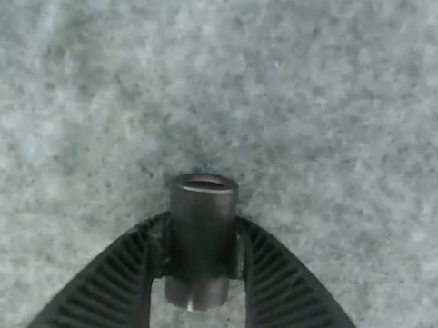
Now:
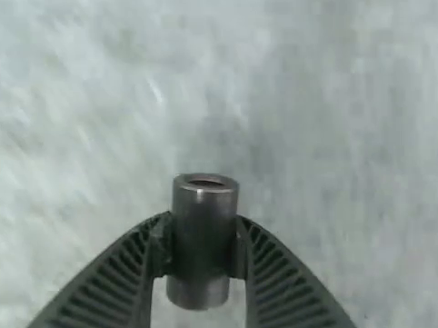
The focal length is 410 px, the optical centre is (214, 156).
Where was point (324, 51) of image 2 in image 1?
out of view
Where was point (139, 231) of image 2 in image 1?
on the gripper
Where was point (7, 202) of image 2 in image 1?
out of view
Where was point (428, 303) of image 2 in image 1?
[396, 132]
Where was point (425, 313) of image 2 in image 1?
[394, 146]
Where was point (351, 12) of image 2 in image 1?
out of view
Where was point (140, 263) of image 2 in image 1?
on the gripper
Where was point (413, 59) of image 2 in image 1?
out of view
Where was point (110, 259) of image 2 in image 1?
on the gripper
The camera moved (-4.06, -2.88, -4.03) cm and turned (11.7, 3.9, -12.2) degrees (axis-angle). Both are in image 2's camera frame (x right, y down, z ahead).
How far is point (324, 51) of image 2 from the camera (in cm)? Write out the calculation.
In image 1: out of view, so can't triangulate
Estimated depth ≈ 15.5 cm
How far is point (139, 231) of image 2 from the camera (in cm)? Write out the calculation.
In image 1: it moves with the camera, so can't triangulate
Estimated depth ≈ 11.1 cm
